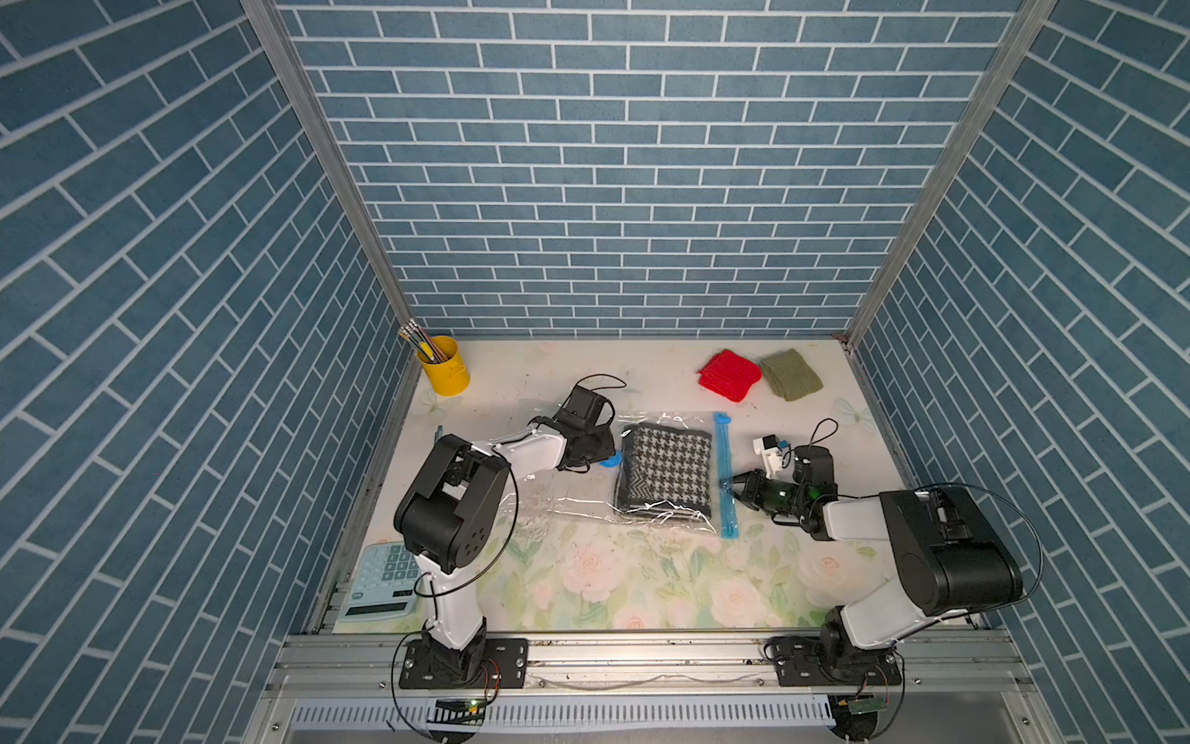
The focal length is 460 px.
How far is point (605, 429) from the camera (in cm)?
87.8
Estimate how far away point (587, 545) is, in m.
0.88
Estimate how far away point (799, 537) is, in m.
0.89
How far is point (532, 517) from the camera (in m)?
0.92
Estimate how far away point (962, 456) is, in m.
0.88
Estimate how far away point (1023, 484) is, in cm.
74.6
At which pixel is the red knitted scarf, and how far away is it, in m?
(730, 375), 1.101 m
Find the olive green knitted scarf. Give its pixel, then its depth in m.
(788, 372), 1.101 m
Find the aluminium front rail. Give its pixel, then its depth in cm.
(981, 690), 75.4 cm
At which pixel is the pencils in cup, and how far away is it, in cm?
(413, 332), 101.8 cm
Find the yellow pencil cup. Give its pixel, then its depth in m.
(450, 377), 1.055 m
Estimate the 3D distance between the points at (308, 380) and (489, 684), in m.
0.61
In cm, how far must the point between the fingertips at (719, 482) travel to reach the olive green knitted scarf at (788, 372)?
34.8
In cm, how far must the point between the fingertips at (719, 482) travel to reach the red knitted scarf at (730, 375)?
28.5
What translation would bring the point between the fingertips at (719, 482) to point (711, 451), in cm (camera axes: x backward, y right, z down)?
-4.8, -0.5, -5.4
